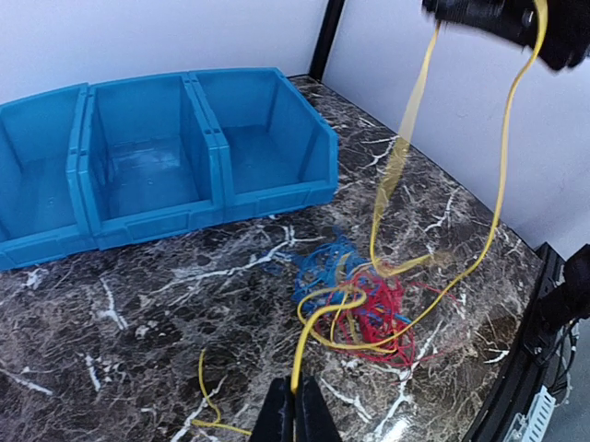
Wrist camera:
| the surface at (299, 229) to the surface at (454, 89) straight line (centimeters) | 47.3 |
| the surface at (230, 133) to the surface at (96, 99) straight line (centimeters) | 23.4 |
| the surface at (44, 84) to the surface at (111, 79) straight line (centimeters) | 12.3 |
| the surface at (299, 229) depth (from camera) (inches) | 16.6 |
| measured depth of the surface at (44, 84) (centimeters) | 37.3 |
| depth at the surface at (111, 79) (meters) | 0.462 |
